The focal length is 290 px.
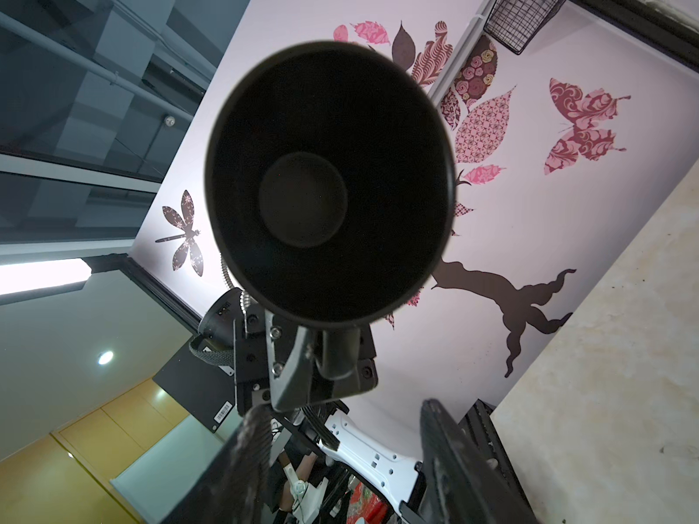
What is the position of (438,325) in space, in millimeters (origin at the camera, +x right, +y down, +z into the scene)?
(204, 135, 685)

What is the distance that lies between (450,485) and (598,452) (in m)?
0.446

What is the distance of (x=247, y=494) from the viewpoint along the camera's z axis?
0.075m

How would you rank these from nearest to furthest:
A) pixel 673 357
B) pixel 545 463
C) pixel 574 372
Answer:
pixel 673 357
pixel 545 463
pixel 574 372

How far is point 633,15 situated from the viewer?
0.531 m

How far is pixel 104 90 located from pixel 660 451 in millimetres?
2649

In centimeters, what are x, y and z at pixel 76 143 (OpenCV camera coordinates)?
(-173.7, -70.9, 180.2)

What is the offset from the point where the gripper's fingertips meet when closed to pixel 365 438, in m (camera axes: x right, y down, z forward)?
(0.028, 0.220, 0.390)

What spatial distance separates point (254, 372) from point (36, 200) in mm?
2580

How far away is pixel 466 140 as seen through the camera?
62.8 centimetres

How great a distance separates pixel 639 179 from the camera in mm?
575

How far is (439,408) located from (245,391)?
0.155 metres

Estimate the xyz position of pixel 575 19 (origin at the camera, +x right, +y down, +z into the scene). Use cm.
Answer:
(44.3, -44.6, 56.5)

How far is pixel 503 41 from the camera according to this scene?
22.47 inches

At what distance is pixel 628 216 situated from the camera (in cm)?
58.4

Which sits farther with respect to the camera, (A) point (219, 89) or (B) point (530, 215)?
(A) point (219, 89)

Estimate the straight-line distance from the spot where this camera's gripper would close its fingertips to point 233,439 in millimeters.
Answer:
34

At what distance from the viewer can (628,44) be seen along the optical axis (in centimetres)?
55.6

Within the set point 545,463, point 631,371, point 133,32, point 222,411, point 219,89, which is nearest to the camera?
point 631,371

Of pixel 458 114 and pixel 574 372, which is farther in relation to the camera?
pixel 458 114

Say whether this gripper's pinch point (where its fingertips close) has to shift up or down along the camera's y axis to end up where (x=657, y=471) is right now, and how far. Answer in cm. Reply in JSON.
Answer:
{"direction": "down", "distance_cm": 15.3}

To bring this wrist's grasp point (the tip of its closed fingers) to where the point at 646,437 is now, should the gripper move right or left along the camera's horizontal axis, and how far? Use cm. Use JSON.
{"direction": "right", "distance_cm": 33.2}

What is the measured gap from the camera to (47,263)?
1.966 feet

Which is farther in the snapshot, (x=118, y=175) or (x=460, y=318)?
(x=118, y=175)

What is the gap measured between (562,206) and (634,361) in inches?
12.43

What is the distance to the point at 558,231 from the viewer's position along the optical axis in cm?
61.4

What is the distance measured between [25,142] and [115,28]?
86.8cm
